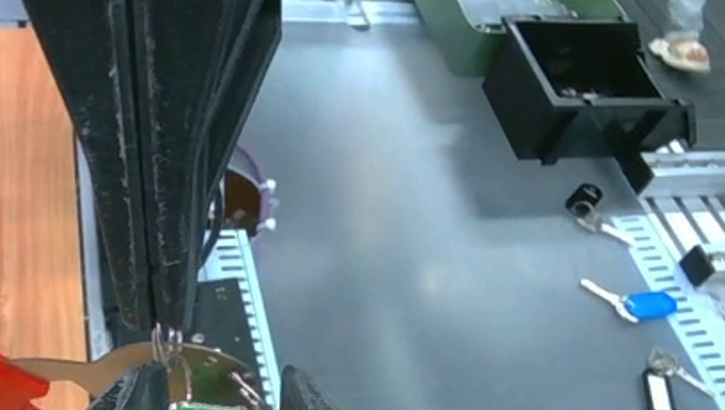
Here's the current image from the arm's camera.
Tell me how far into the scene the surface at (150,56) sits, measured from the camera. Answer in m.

Roughly 0.130 m.

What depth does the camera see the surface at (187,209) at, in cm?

I'd say 14.5 cm.

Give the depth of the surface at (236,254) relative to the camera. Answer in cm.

Depth: 59.4 cm.

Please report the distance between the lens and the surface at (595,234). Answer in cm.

It's about 72.3 cm away.

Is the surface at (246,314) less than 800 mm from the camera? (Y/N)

Y

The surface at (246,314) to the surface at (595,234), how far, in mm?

Just about 332 mm.

